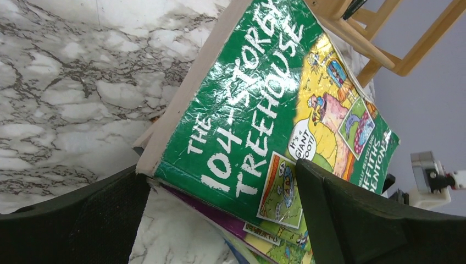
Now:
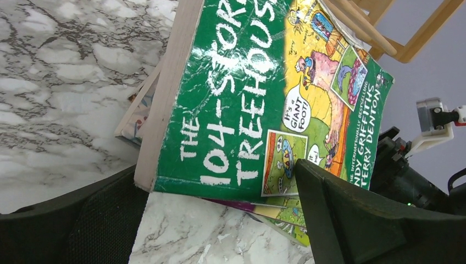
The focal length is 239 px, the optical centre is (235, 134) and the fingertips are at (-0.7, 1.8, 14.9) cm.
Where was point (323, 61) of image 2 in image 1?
[334, 105]
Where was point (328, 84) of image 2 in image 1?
[336, 127]
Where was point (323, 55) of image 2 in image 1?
[335, 99]
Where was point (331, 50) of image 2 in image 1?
[342, 97]
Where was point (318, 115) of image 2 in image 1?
[323, 153]
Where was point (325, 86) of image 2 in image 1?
[332, 127]
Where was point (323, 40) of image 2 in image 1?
[336, 86]
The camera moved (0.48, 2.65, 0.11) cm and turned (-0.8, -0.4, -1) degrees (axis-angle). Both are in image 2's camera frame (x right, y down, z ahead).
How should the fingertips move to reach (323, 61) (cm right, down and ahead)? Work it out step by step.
In image 1: (334, 105)
Lens distortion: small
Without the rotation = (334, 105) rotated by (0.8, 0.4, 1) degrees = (337, 103)
Shift in y = 103 − 61 = 42 px
Pixels from centre = 103 − 134 = -31 px
Depth = (focal length × move down − pixels from centre × move ahead) ÷ shift = (239 × 2.65 − (-31) × 0.11) ÷ 42 = (633.35 − (-3.41)) ÷ 42 = 636.76 ÷ 42 = 15.2 cm
Right of the camera = (x − centre x) × depth ÷ focal length = (323 − 235) × 15.2 ÷ 239 = 5.6 cm
Down from the camera = (y − centre y) × depth ÷ focal length = (61 − 134) × 15.2 ÷ 239 = -4.6 cm
Offset = (right, down, depth) − fingertips = (5.6, -4.6, 15.2) − (-0.7, 1.8, 14.9) = (6.3, -6.4, 0.3) cm
Is that point where the fingertips would close? no
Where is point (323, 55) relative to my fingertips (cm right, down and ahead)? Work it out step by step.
In image 1: (335, 99)
Lens distortion: small
Without the rotation = (335, 99) rotated by (0.8, 0.4, 1) degrees = (338, 97)
Shift in y = 97 − 55 = 42 px
Pixels from centre = 97 − 134 = -37 px
Depth = (focal length × move down − pixels from centre × move ahead) ÷ shift = (239 × 2.65 − (-37) × 0.11) ÷ 42 = (633.35 − (-4.07)) ÷ 42 = 637.42 ÷ 42 = 15.2 cm
Right of the camera = (x − centre x) × depth ÷ focal length = (323 − 235) × 15.2 ÷ 239 = 5.6 cm
Down from the camera = (y − centre y) × depth ÷ focal length = (55 − 134) × 15.2 ÷ 239 = -5.0 cm
Offset = (right, down, depth) − fingertips = (5.6, -5.0, 15.2) − (-0.7, 1.8, 14.9) = (6.3, -6.8, 0.3) cm
Is that point where the fingertips would close? no
